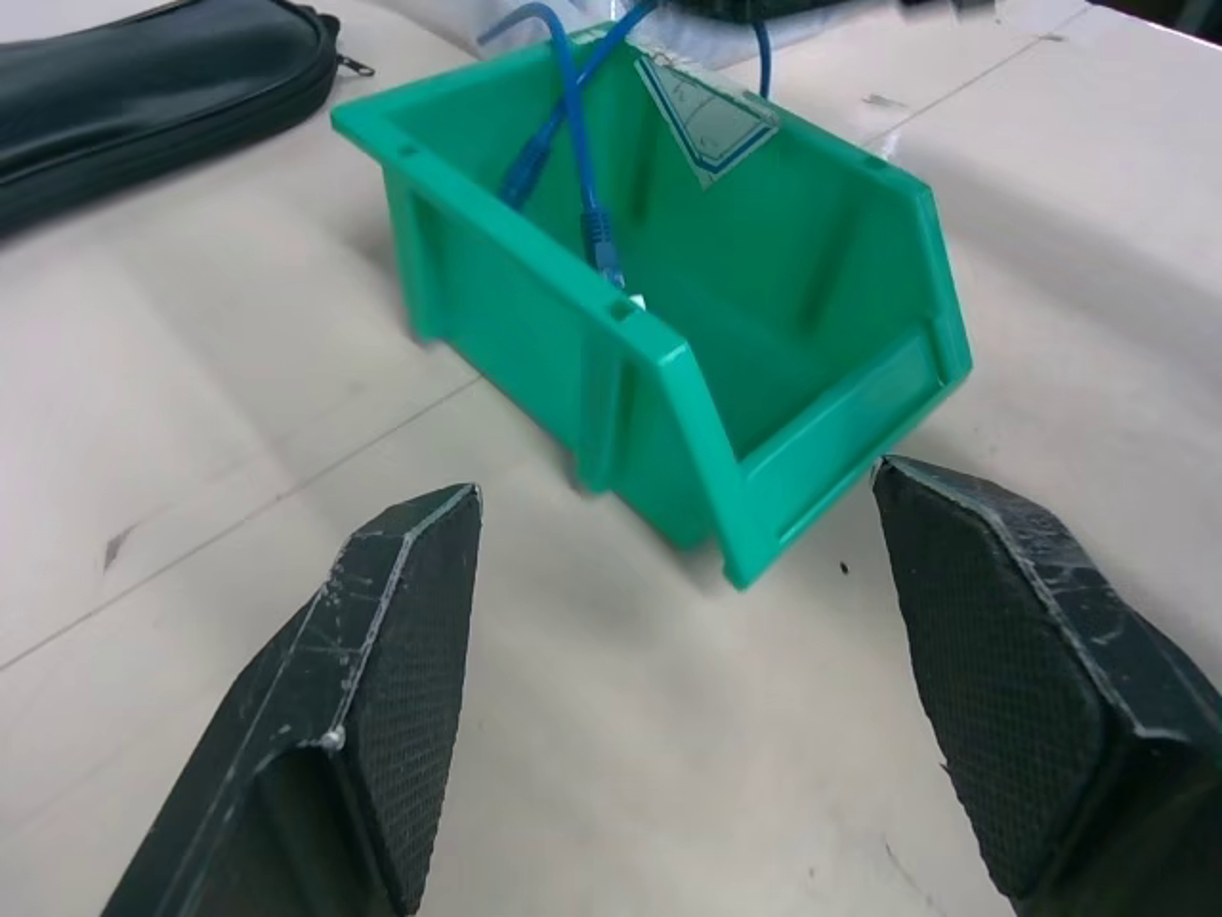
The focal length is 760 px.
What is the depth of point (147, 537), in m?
0.217
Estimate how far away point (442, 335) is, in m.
0.266
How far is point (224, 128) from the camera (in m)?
0.321
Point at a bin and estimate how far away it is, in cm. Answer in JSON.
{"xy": [669, 363], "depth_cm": 16.5}
